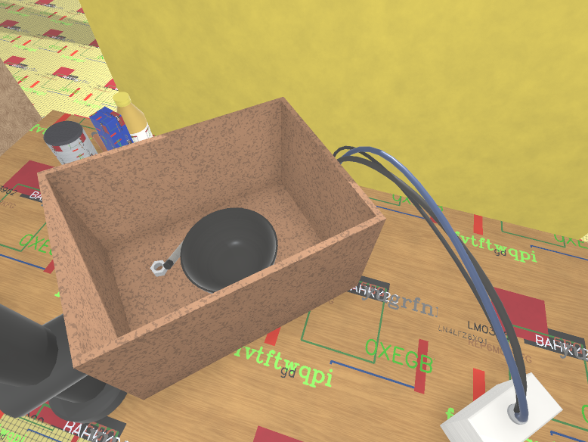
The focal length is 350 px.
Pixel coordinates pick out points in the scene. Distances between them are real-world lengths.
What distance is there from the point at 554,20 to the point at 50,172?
2.968 ft

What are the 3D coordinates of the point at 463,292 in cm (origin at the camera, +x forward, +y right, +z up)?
(65.2, 32.0, -13.4)

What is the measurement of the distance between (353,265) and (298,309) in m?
0.120

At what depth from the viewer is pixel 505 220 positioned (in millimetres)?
1083

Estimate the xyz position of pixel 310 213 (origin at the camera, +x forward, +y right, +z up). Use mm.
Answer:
(699, 33, 16)

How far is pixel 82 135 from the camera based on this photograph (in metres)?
0.713

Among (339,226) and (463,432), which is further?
(339,226)

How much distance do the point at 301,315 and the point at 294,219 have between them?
206 mm

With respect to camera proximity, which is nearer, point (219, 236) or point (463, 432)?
point (463, 432)

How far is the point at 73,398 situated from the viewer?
0.471 meters

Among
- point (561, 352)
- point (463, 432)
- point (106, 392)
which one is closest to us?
point (463, 432)

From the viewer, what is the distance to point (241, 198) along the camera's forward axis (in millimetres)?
759

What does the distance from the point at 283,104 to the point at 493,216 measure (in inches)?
32.41

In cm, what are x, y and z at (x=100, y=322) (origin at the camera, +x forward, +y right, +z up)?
(46.2, -25.6, -13.5)

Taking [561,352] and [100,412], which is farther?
[561,352]

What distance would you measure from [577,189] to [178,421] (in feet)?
3.541

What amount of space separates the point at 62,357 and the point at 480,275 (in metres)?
0.499

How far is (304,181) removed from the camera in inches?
25.91

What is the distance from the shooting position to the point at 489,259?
695 mm

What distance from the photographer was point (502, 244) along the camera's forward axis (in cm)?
71.7

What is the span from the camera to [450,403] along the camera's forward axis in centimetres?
54.4

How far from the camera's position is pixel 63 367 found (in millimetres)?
402

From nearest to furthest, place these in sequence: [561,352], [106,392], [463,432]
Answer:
[463,432] → [106,392] → [561,352]
